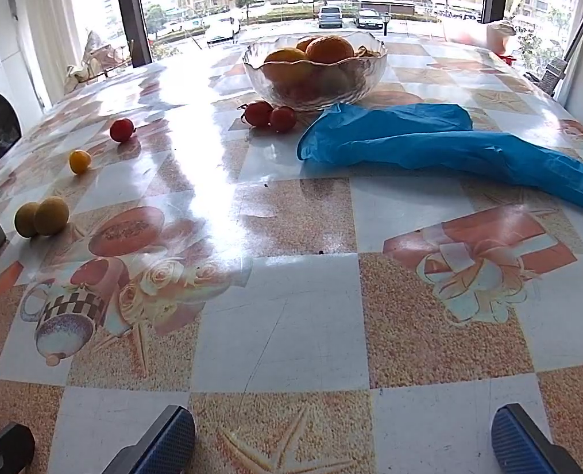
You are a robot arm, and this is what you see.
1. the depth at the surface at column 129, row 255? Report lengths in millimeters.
~179 mm
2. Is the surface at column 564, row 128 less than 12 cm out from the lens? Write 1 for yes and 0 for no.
0
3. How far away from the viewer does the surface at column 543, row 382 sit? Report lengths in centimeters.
~9.9 cm
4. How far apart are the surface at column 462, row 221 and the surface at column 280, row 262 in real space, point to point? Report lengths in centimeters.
~9.5 cm
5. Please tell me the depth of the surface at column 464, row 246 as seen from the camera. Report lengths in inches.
~6.0 in
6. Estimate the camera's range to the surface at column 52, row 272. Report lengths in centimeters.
~18.0 cm
